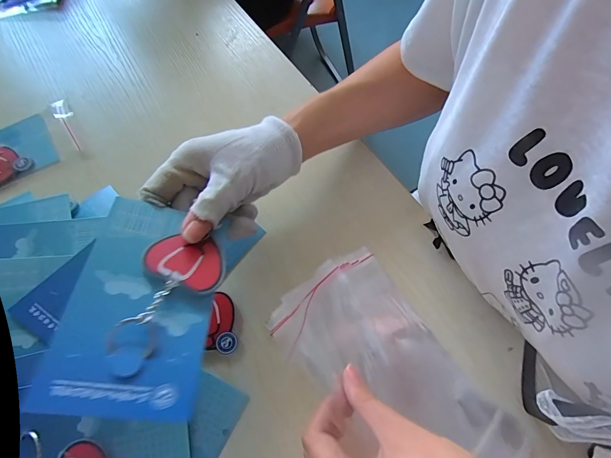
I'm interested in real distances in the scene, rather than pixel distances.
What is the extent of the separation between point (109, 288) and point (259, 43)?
0.374 meters

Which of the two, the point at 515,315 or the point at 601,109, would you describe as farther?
the point at 515,315

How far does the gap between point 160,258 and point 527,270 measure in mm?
231

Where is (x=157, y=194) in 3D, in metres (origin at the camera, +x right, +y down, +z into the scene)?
(-0.108, -0.025, 0.247)

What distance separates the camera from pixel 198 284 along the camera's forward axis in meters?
0.219

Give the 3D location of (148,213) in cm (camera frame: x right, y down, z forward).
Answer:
(-11.2, -1.1, 24.2)

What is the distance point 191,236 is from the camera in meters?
0.226

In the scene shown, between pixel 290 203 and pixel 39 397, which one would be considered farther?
pixel 290 203

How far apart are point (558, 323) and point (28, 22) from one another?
719 mm

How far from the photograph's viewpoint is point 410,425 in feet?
0.672

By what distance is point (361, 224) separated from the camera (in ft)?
1.081

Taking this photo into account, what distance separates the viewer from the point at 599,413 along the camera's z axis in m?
0.184

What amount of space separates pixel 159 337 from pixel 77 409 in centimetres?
4.9

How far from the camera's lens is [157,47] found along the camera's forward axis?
45.2 cm

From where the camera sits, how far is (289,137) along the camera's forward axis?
26.5cm

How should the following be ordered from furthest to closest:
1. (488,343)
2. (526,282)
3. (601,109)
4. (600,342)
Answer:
(488,343) → (526,282) → (600,342) → (601,109)

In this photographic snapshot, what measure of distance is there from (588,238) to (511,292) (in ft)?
0.230

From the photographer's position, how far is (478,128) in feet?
0.666

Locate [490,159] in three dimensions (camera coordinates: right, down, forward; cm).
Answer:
(11.0, -4.1, 20.1)

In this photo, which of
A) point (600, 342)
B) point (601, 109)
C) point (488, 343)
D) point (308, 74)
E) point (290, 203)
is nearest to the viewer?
point (601, 109)

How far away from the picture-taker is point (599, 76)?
0.150 m

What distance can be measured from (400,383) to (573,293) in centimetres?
14.1

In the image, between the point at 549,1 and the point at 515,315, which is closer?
the point at 549,1
